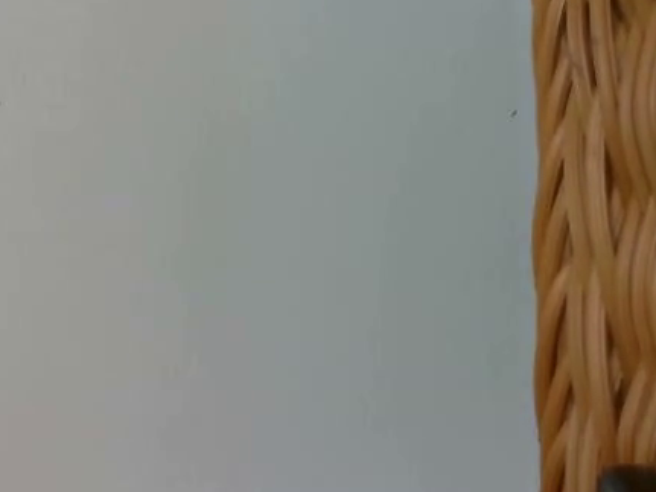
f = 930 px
How far away from the viewer does the point at (x=257, y=274) sit? (in inches)
~11.1 inches.
Give me the range from the camera to the point at (x=524, y=31). (in inches)
~13.2 inches.
Camera-to-point at (x=274, y=19) range? (in inches)
~11.4 inches.
What is the distance between the camera and the point at (x=186, y=439)? (in inches)
~10.6 inches.
Can you tell how far the point at (x=363, y=268) is from the camera? (in inches)
~11.7 inches.
What distance is the point at (x=3, y=52) from the camera at? (in inches)
~10.0 inches.
In three-dimensional space, how far apart are the point at (x=257, y=274) and the point at (x=524, y=31)? (in inches)
~5.4 inches.
does the point at (x=496, y=41) sit further than 30 inches away from the lens
Write 1 for yes and 0 for no.
0
